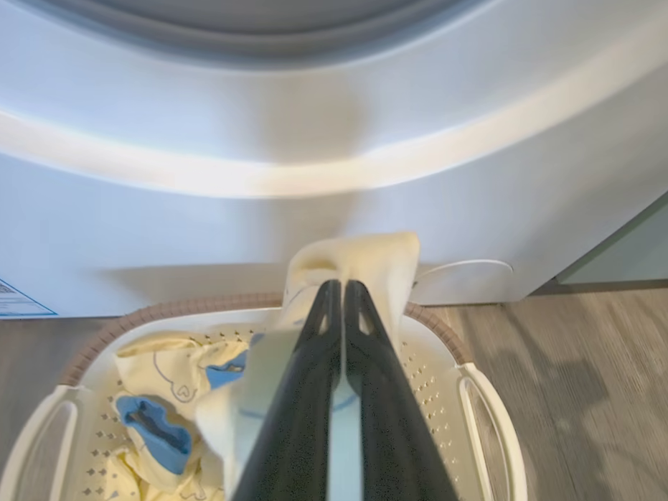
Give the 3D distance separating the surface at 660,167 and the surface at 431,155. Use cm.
around 16.3 centimetres
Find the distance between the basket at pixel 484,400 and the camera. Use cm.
around 24.0 centimetres
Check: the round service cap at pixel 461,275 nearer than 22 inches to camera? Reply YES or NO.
YES
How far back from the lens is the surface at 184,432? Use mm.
around 255 millimetres
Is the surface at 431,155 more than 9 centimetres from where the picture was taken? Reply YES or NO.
YES
